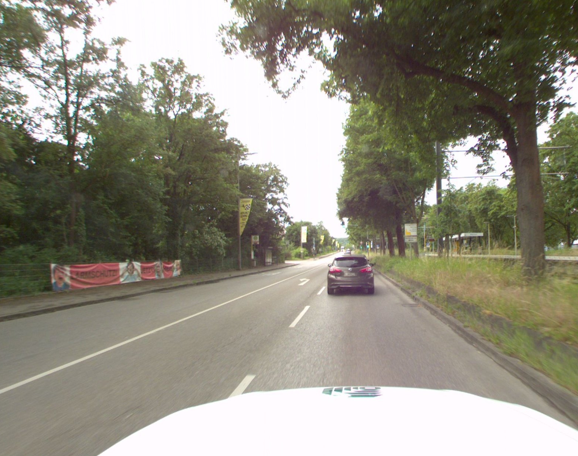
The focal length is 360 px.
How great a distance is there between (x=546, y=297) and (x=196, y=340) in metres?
5.78

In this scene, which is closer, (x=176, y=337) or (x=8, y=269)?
(x=176, y=337)

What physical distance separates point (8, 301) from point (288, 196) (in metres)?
34.7

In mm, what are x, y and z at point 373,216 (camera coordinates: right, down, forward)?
(8464, -1074, 34183)

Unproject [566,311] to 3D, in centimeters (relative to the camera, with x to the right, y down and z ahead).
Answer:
(360, 106, 407)

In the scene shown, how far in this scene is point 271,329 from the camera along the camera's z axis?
23.8 ft

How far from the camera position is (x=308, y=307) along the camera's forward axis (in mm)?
10062

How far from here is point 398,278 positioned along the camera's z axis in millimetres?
16646

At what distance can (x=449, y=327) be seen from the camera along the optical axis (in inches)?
259

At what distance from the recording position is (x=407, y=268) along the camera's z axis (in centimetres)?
1617

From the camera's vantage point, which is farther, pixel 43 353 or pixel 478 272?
pixel 478 272

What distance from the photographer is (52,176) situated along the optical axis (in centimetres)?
1642

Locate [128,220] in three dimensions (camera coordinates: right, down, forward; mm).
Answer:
(-7463, -295, 18872)

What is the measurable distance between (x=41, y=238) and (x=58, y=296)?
542cm

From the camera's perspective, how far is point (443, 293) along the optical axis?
29.0 ft

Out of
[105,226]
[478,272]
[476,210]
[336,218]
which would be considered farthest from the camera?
[476,210]

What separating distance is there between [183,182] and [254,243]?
1470cm

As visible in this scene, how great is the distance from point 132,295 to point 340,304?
8.71 metres

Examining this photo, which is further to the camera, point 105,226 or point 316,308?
point 105,226

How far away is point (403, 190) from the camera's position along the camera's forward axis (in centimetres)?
2602

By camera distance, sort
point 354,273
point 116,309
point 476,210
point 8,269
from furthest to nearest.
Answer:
point 476,210
point 8,269
point 354,273
point 116,309

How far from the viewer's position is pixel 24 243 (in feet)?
57.2

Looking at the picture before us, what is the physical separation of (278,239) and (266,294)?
37198mm
